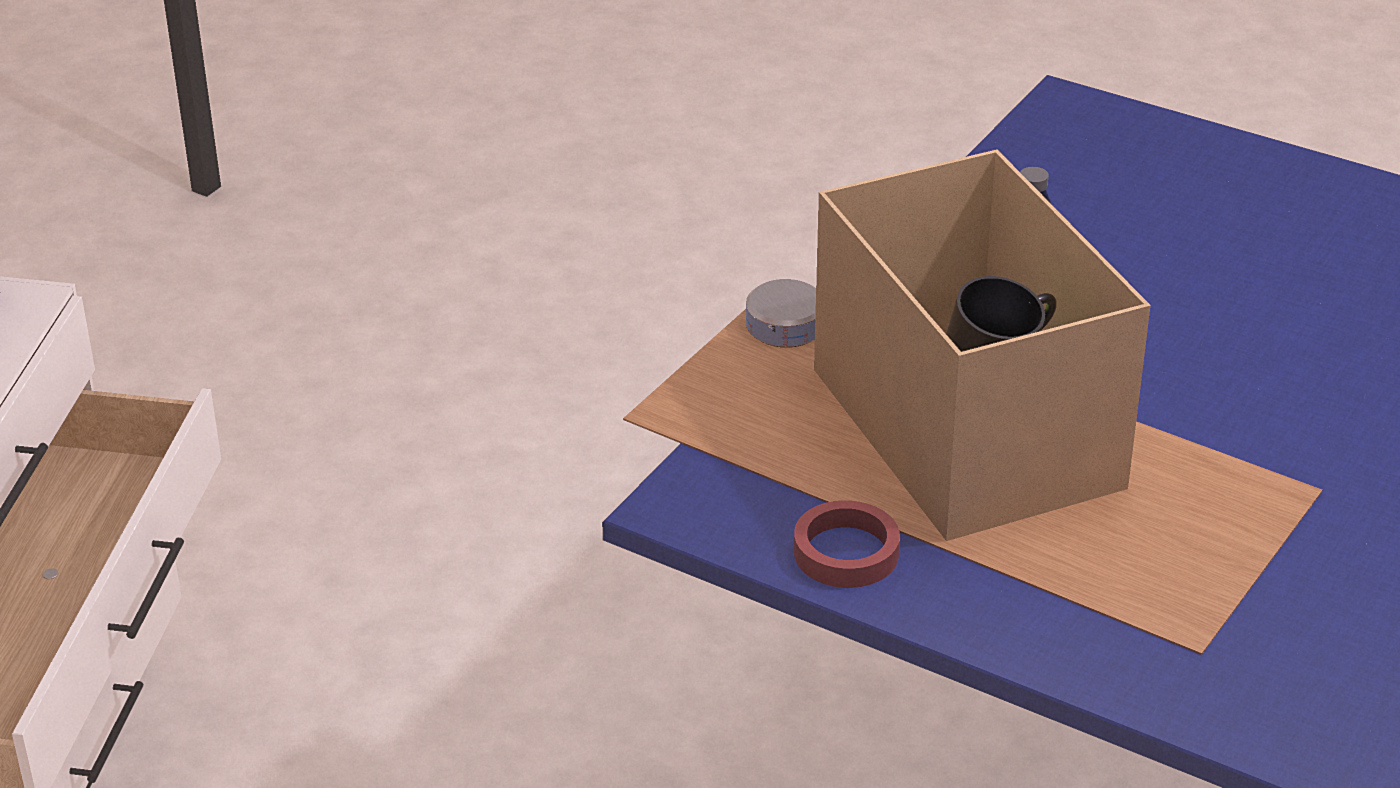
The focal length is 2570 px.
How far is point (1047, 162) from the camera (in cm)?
300.5
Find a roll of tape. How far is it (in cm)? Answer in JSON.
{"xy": [846, 568], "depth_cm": 239.3}
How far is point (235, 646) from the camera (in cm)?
353.4
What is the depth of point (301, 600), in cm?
361.0
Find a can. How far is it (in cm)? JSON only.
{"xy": [782, 313], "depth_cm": 269.8}
